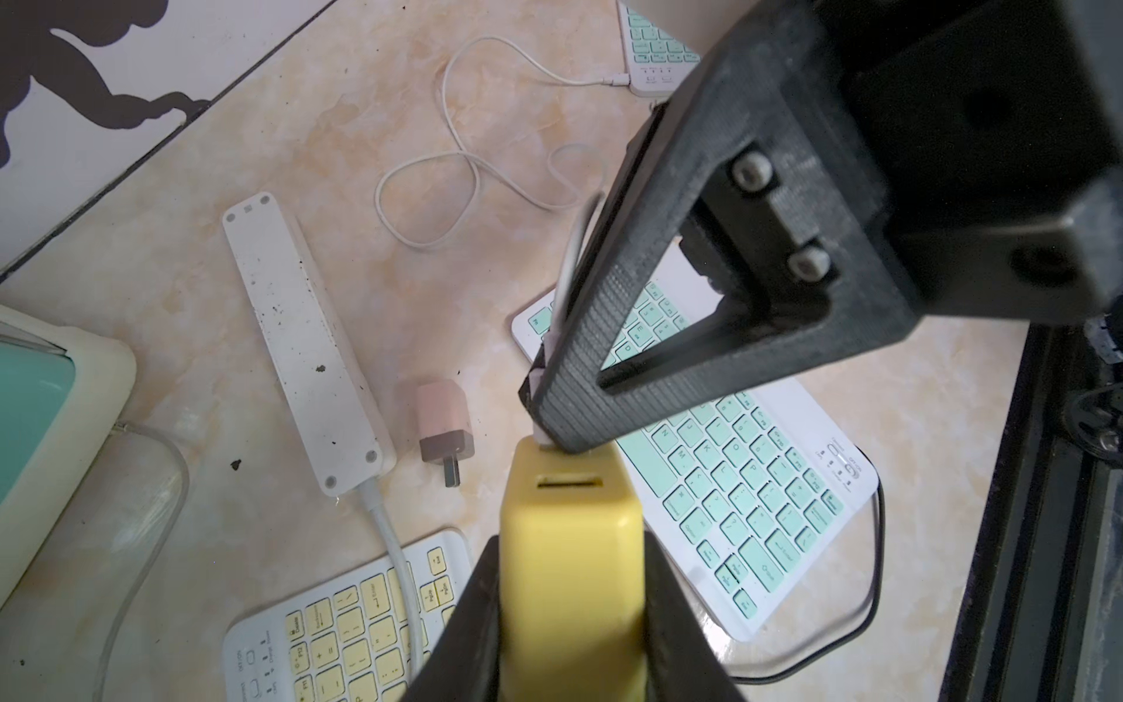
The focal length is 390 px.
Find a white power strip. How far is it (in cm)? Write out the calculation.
Position in the image: (305, 340)
Opposite edges: (254, 195), (362, 482)
Size in pixels = sqrt((362 - 254)^2 + (482 - 195)^2) = 307 px
Real size: about 22.5 cm
Distance = focal length * real size / size in pixels = 390 * 22.5 / 307 = 28.6 cm
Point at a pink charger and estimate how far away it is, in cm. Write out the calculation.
Position in the image: (440, 425)
Opposite edges: (418, 437), (471, 428)
Size in pixels = sqrt((471 - 418)^2 + (437 - 428)^2) = 54 px
Real size: about 3.2 cm
Distance = focal length * real size / size in pixels = 390 * 3.2 / 54 = 23.1 cm
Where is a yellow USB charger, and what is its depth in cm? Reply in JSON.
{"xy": [571, 606], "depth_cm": 6.4}
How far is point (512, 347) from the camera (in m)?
0.302
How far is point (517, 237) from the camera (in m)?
0.331
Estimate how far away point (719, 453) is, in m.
0.276
